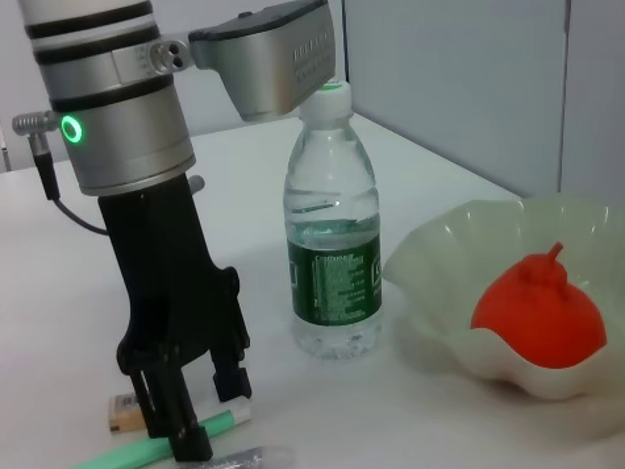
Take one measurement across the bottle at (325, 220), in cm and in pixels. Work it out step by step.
Physical size: about 5.7 cm
Opposite edges: (286, 222), (378, 219)
Size in pixels = sqrt((378 - 286)^2 + (222 - 219)^2) = 92 px
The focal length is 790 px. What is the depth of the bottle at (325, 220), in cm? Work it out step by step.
Distance from the camera = focal length * physical size / size in pixels = 790 * 5.7 / 92 = 48.9 cm
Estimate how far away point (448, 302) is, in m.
0.553
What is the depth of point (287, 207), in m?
0.492
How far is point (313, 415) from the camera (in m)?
0.469
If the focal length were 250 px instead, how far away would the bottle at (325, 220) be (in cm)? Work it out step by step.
Distance from the camera = focal length * physical size / size in pixels = 250 * 5.7 / 92 = 15.5 cm
